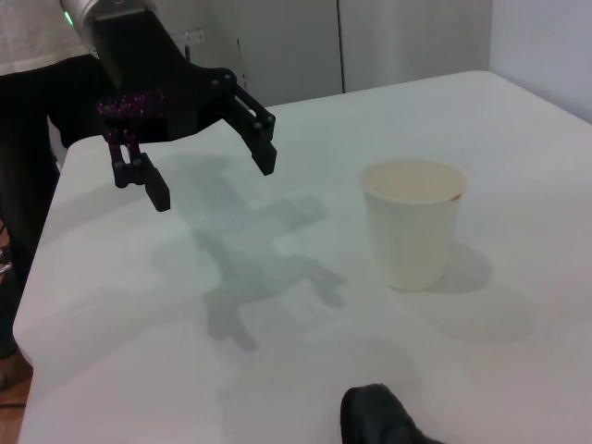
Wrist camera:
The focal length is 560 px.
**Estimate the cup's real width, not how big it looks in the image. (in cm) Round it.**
6 cm

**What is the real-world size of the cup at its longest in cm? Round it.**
10 cm

